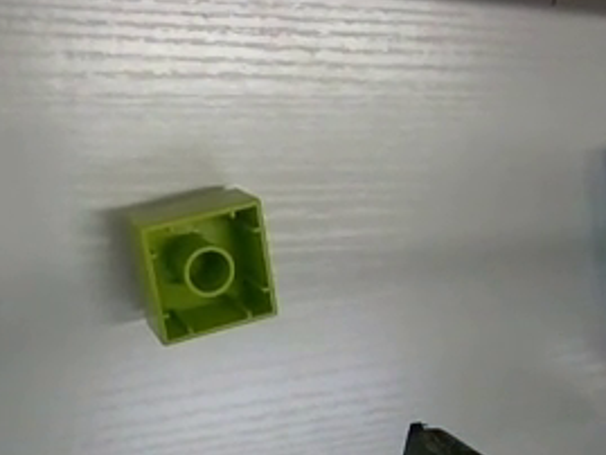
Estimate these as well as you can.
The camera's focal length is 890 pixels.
If you stretched a string from the yellow-green brick at 206,264 straight to point 478,66, how long would it be? (Unit: m) Leave out the unit.
0.099
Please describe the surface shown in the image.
It is a pale, whitish-grey surface with a wood-grain texture.
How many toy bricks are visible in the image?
There is one toy brick visible.
In terms of depth, which comes first from the camera: point 591,64 or the yellow-green brick at 206,264?
yellow-green brick at 206,264
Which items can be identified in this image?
A green toy brick and a pale tabletop
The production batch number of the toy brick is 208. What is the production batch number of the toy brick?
Batch number 208
